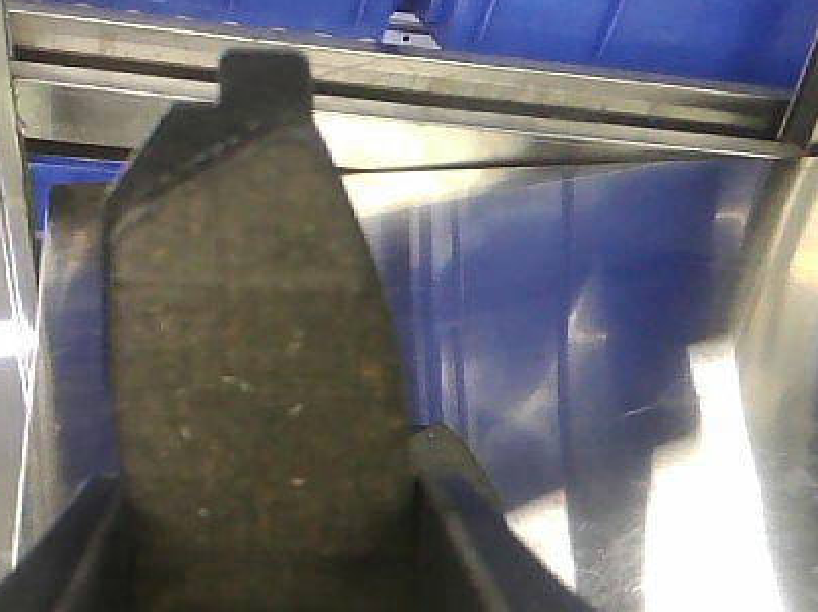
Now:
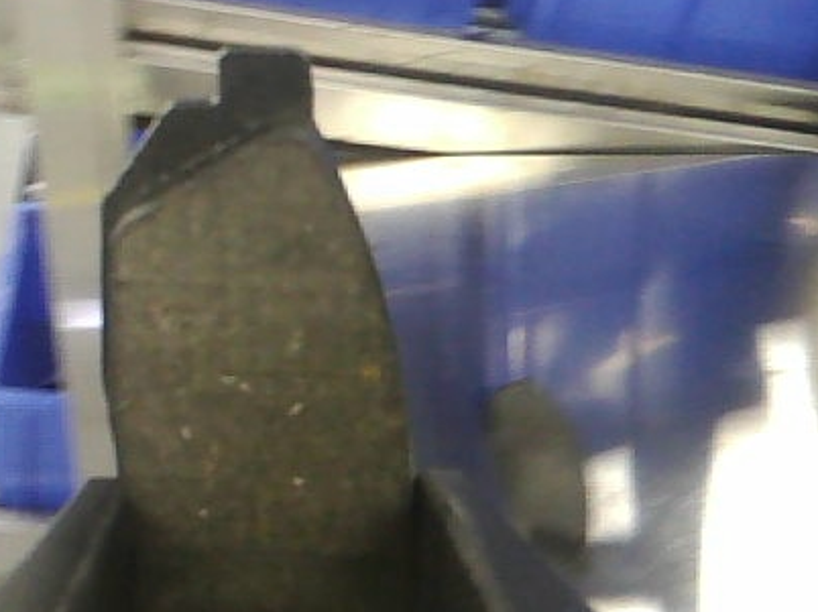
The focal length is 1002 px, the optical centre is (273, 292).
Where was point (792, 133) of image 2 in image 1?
[713, 136]
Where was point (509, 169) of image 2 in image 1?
[429, 185]
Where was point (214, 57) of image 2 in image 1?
[116, 76]
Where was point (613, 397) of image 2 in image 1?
[539, 436]
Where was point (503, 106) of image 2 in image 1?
[422, 119]
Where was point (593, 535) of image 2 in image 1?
hidden
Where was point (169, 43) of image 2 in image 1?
[64, 61]
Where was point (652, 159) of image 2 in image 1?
[575, 169]
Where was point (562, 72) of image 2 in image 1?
[482, 80]
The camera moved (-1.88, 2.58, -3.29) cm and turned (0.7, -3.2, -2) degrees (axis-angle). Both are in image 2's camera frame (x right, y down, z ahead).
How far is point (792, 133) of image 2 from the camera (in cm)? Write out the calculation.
Match in image 1: (713, 136)
Lens distortion: small
Corrected for the turn = (713, 136) rotated by (-0.7, 3.2, 2) degrees = (786, 161)
Disparity in y = 161 - 133 = 28 px
Pixels from centre = 161 - 292 = -131 px
Depth = (focal length · move down - pixels from centre · move ahead) / disparity = (1002 · 2.58 - (-131) · (-3.29)) / 28 = (2585.16 - 430.99) / 28 = 2154.17 / 28 = 76.9 cm
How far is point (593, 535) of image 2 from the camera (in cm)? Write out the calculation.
Match in image 1: hidden, so can't triangulate
Depth by eye ≈ 42.9 cm
